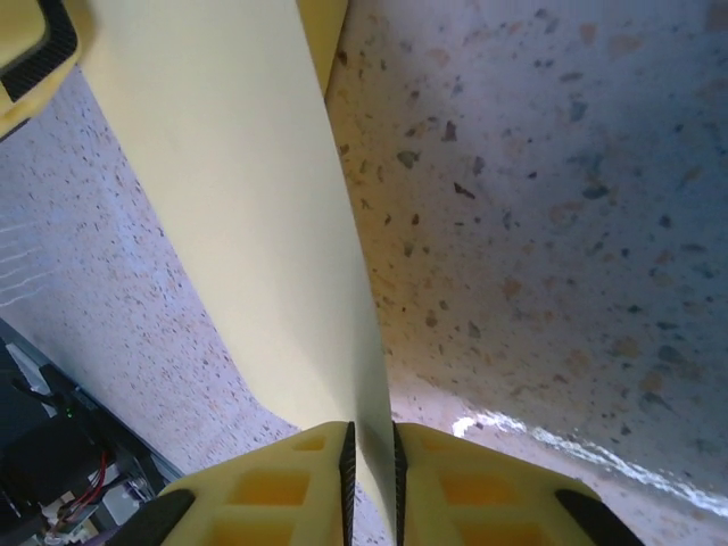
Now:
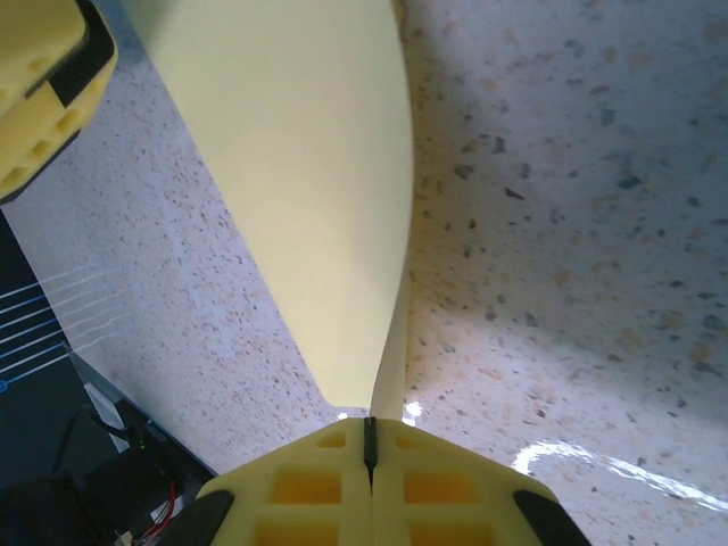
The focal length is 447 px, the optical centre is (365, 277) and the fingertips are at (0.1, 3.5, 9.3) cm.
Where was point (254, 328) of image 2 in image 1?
[179, 306]
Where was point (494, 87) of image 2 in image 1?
[447, 59]
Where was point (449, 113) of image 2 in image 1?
[393, 86]
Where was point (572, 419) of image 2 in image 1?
[511, 433]
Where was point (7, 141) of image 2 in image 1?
out of view
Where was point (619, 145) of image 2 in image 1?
[588, 146]
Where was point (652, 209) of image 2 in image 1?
[617, 225]
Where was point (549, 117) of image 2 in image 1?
[510, 104]
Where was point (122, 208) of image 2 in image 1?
[27, 160]
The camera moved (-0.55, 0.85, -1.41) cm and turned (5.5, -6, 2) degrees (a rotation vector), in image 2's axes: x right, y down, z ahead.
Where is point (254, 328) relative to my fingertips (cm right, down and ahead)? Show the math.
In image 1: (179, 306)
Lens distortion: small
Without the rotation = (179, 306) rotated by (-5.5, 6, -2) degrees = (232, 353)
Shift in y = 353 − 328 = 25 px
Pixels from centre = 353 − 277 = 76 px
Depth = (focal length × move down − pixels from centre × move ahead) ÷ shift = (447 × 0.85 − 76 × (-1.41)) ÷ 25 = (379.95 − (-107.16)) ÷ 25 = 487.11 ÷ 25 = 19.5 cm
Right of the camera = (x − centre x) × depth ÷ focal length = (254 − 365) × 19.5 ÷ 447 = -4.8 cm
Down from the camera = (y − centre y) × depth ÷ focal length = (328 − 277) × 19.5 ÷ 447 = 2.2 cm
Offset = (right, down, depth) − fingertips = (-4.8, 2.2, 19.5) − (0.1, 3.5, 9.3) = (-4.9, -1.3, 10.2) cm
Is that point where the fingertips would close? no
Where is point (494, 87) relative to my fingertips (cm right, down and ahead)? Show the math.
In image 1: (447, 59)
Lens distortion: small
Without the rotation = (447, 59) rotated by (-5.5, 6, -2) degrees = (485, 102)
Shift in y = 102 − 87 = 15 px
Pixels from centre = 102 − 277 = -175 px
Depth = (focal length × move down − pixels from centre × move ahead) ÷ shift = (447 × 0.85 − (-175) × (-1.41)) ÷ 15 = (379.95 − 246.75) ÷ 15 = 133.2 ÷ 15 = 8.9 cm
Right of the camera = (x − centre x) × depth ÷ focal length = (494 − 365) × 8.9 ÷ 447 = 2.6 cm
Down from the camera = (y − centre y) × depth ÷ focal length = (87 − 277) × 8.9 ÷ 447 = -3.8 cm
Offset = (right, down, depth) − fingertips = (2.6, -3.8, 8.9) − (0.1, 3.5, 9.3) = (2.5, -7.3, -0.4) cm
Is that point where the fingertips would close? no
